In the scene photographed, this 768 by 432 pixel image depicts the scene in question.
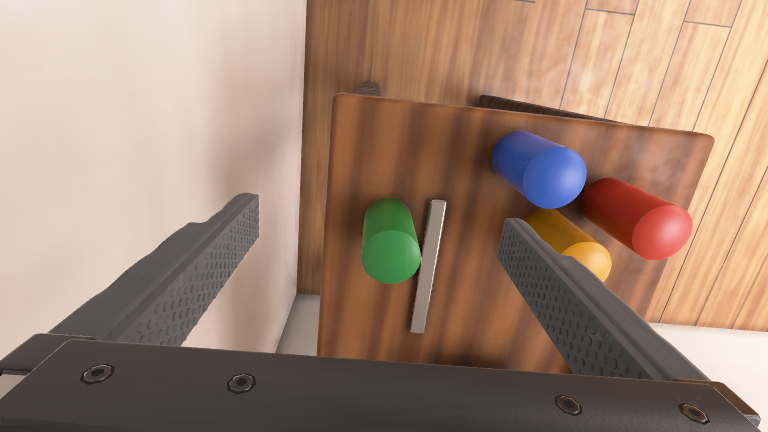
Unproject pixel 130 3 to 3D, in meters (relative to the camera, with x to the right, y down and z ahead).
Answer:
(-0.204, -0.171, 0.313)

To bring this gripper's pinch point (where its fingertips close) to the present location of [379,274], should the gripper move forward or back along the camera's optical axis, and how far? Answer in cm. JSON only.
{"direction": "forward", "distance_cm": 13.3}

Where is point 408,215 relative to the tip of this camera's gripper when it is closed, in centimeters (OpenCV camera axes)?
(2.6, -0.6, 18.3)

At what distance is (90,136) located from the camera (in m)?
0.283

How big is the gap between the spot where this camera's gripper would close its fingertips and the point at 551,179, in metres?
0.176

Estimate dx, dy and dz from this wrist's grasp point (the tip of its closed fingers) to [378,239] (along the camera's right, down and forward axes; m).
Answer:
(-0.004, 0.014, 0.122)

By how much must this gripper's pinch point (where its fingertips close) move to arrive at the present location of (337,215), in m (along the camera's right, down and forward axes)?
(-0.049, -0.006, 0.214)

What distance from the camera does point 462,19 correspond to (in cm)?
106.2

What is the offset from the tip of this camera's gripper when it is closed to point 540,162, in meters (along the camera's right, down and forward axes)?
(0.125, -0.048, 0.101)

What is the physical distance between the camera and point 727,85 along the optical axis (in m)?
1.136

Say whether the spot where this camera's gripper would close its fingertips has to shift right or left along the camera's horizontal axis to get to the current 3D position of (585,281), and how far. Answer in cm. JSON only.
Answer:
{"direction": "right", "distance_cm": 7.5}

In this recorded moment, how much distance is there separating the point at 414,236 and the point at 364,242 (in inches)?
1.76

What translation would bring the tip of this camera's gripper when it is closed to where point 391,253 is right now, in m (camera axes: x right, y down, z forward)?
(0.008, 0.026, 0.126)

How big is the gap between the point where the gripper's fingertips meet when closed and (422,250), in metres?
0.231

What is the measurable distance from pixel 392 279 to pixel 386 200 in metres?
0.097

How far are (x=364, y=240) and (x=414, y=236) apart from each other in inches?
1.75

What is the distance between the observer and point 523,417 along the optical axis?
0.067 metres

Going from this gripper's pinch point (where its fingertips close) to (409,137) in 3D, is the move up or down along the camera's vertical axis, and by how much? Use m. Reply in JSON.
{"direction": "up", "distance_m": 0.085}

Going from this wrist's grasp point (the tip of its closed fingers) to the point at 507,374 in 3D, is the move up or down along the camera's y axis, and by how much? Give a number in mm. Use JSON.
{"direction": "down", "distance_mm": 25}

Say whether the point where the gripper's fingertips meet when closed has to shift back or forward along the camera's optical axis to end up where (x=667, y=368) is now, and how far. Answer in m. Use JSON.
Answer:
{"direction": "back", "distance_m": 0.108}
